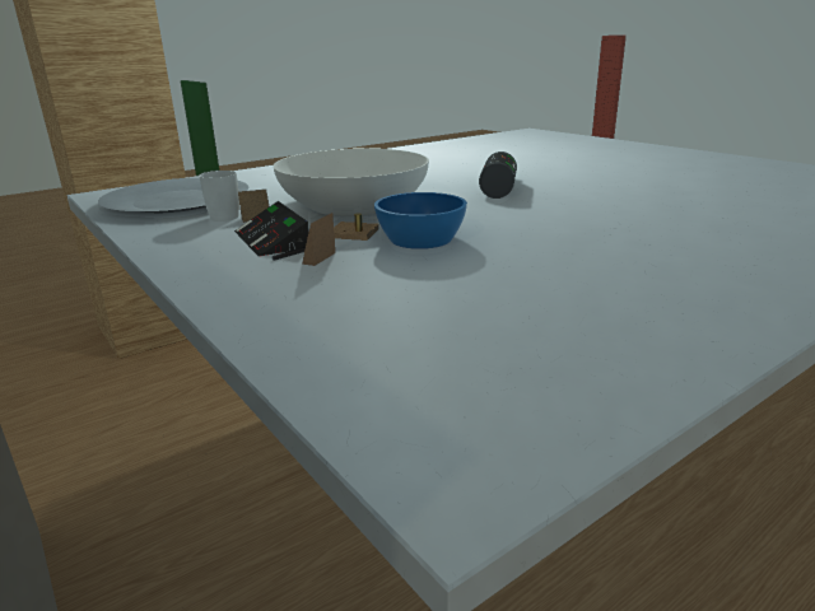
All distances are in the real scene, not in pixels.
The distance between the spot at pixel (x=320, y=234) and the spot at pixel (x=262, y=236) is 0.12 m.
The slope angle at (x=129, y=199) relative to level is 15 degrees.
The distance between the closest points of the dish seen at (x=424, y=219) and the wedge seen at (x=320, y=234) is 0.06 m.
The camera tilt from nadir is 66 degrees.
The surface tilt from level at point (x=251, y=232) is 27 degrees.
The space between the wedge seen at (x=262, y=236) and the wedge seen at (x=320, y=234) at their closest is 0.03 m.
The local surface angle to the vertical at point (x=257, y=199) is 30 degrees.
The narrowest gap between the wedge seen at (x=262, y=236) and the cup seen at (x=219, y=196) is 0.06 m.
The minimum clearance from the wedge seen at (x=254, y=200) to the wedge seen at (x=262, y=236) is 0.03 m.
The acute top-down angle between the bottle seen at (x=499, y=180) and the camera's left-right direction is 78 degrees.
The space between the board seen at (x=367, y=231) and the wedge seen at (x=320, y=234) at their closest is 0.06 m.
